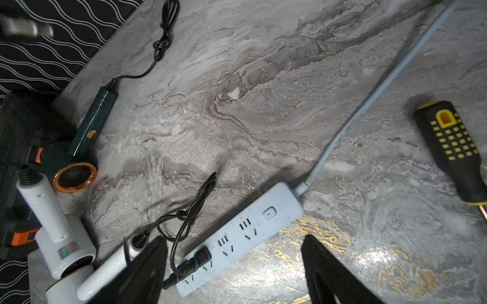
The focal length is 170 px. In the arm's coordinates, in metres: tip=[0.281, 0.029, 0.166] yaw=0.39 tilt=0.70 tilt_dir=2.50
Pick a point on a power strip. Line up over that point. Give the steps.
Power strip: at (279, 211)
Where the gripper would land: (277, 204)
Gap right in the picture ≈ 0.001 m
Gap up in the picture ≈ -0.007 m
Picture right, in the arm's axes = (cos(yaw), sin(yaw)) = (cos(0.39), sin(0.39)) = (0.925, 0.380)
Picture up, in the arm's axes = (-sin(yaw), cos(yaw)) = (-0.380, 0.925)
Move = gap right · picture right + gap up · picture up = 0.001 · (0.925, 0.380) + (-0.007) · (-0.380, 0.925) = (0.004, -0.006) m
New position = tip + move = (0.281, 0.029) + (0.004, -0.006) = (0.285, 0.023) m
Distance to move = √(0.004² + (-0.006)²) = 0.007 m
Already lined up (within 0.02 m)? 0.007 < 0.02, so yes
